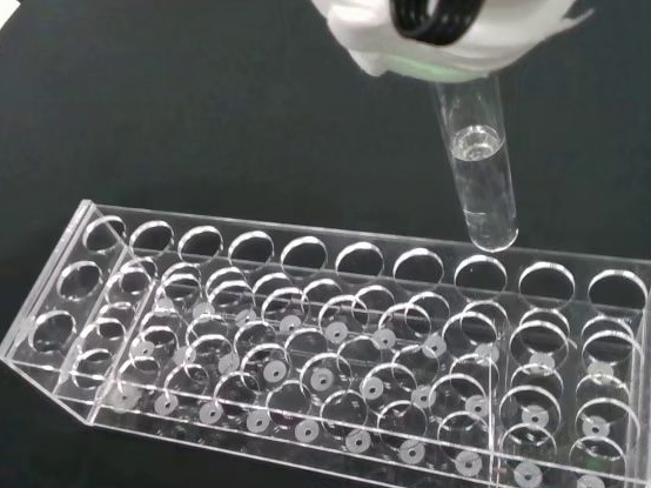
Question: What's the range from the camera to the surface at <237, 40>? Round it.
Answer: Around 49 cm.

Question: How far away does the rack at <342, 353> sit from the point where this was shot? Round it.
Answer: Around 33 cm.

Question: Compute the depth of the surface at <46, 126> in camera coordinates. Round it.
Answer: Around 48 cm.

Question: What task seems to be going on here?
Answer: A test tube of clear liquid is being moved to or from a rack.

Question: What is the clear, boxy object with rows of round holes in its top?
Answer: It is a clear plastic test tube rack.

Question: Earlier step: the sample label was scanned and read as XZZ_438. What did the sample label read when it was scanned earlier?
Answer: The sample label read XZZ_438.

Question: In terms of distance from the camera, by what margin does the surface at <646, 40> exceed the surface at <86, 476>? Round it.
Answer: Around 8 cm.

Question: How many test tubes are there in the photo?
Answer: Just one.

